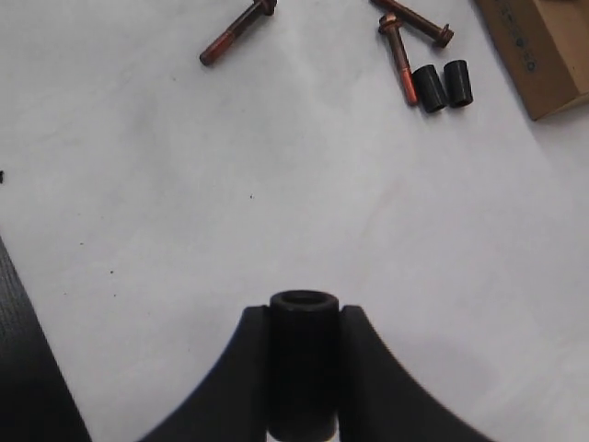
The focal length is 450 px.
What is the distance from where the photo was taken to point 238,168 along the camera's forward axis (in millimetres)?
316

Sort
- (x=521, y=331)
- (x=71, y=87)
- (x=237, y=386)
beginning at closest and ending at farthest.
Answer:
(x=237, y=386) < (x=71, y=87) < (x=521, y=331)

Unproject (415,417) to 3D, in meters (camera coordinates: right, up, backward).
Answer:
(0.018, -0.034, -0.071)

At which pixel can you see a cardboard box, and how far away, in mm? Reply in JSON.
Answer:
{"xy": [543, 47], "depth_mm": 354}

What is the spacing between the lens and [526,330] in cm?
34.0

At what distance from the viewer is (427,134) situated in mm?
358

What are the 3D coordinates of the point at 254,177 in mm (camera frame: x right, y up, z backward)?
(-32, 17, -317)

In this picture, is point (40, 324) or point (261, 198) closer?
point (40, 324)

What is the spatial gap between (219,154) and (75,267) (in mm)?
115

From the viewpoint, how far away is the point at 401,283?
325 mm

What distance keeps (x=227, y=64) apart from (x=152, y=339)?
195 mm

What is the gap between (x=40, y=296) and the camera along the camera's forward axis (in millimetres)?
271

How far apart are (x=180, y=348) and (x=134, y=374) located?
0.096ft

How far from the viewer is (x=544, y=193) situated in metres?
0.37

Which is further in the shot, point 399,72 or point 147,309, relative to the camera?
point 399,72

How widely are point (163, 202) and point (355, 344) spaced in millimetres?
230

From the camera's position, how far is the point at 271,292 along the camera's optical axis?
302 millimetres

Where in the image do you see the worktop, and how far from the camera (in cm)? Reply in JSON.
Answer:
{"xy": [184, 203], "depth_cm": 30.2}

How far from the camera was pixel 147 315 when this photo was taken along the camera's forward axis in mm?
282

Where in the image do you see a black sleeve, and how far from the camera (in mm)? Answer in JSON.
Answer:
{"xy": [304, 378], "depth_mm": 105}
